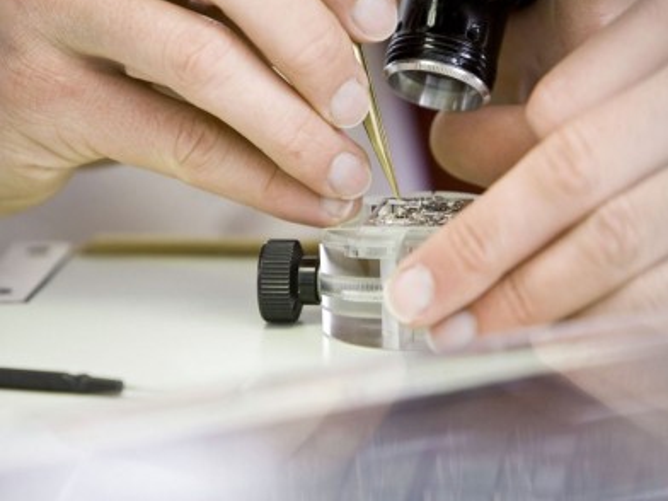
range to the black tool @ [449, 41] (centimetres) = 36
